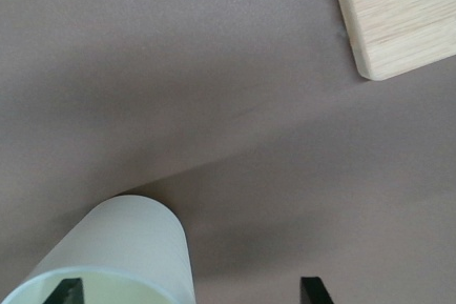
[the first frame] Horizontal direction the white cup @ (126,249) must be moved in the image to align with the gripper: right.
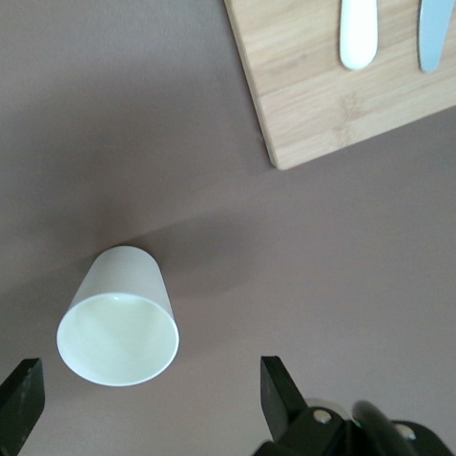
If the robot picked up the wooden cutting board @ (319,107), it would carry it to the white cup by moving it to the left in the frame.
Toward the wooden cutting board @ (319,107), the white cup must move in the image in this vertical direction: up.
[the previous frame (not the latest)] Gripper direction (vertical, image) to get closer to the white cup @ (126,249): up.
